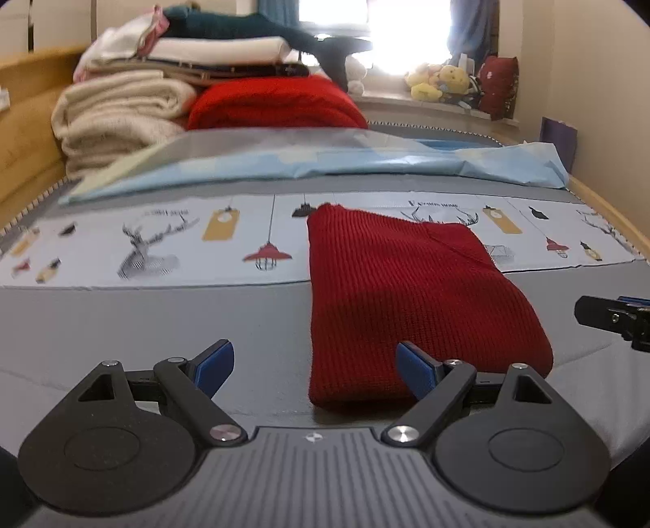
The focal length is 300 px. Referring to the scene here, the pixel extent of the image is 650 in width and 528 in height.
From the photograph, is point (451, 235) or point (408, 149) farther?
point (408, 149)

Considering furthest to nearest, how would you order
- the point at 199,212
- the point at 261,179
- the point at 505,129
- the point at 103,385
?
1. the point at 505,129
2. the point at 261,179
3. the point at 199,212
4. the point at 103,385

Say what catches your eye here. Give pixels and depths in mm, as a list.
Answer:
- red ribbed knit garment (407, 293): 283 mm
- grey bed sheet (162, 321): 378 mm

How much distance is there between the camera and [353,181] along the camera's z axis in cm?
75.6

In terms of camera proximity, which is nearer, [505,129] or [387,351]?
[387,351]

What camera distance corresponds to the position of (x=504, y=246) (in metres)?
0.525

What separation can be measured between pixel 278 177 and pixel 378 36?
73.65 inches

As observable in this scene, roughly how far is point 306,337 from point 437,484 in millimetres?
324

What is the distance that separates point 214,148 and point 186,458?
3.065 ft

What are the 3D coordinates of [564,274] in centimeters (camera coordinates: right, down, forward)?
(49.3, 0.5, 45.3)

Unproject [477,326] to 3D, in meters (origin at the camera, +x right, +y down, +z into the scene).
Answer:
(0.156, 0.053, 0.262)

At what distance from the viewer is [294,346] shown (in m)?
0.352

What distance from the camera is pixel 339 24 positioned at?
1.677 meters

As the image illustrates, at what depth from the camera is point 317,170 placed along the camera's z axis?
2.584 ft

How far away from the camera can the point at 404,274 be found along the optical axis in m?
0.311

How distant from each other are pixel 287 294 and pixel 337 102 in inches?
27.52

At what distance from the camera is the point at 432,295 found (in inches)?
11.17

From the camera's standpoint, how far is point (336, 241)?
36.4cm
